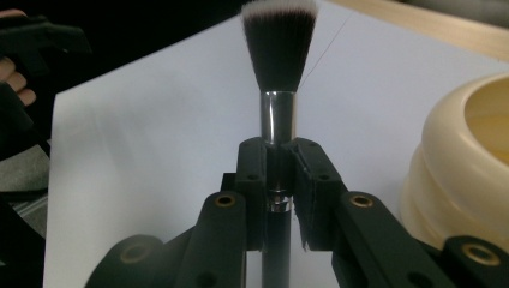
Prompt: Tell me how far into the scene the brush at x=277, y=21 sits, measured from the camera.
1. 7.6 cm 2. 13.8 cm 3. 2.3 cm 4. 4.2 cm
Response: 1

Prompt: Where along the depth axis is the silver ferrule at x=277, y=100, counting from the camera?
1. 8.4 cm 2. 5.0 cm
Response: 1

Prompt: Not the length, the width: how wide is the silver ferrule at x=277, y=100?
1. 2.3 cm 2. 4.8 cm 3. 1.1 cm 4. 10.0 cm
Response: 3

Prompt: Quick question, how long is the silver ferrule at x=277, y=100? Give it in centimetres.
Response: 1.8 cm

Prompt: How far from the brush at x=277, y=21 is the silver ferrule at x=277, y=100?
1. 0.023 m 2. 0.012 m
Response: 1

